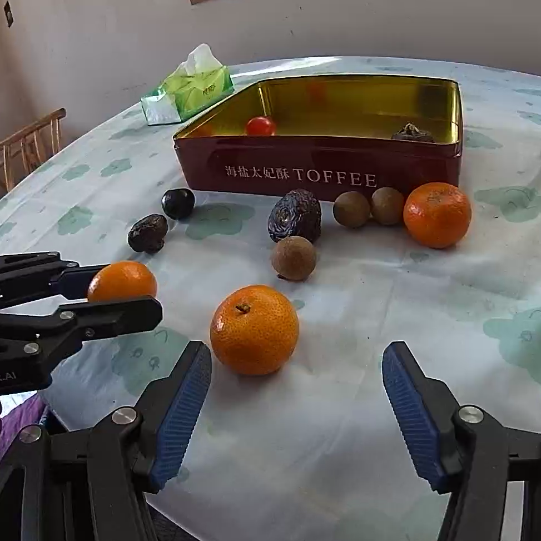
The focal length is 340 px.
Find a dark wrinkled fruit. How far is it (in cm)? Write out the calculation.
Position in the image: (296, 214)
Endpoints: (270, 215), (321, 215)
Span in the image = 321 - 270 = 51 px
True span: about 3.2 cm
Depth = focal length * true span / span in the image = 340 * 3.2 / 51 = 21.3 cm
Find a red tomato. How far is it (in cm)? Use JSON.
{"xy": [259, 126], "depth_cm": 32.6}
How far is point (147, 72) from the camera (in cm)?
109.8
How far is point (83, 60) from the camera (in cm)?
122.2
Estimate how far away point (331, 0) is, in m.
0.646
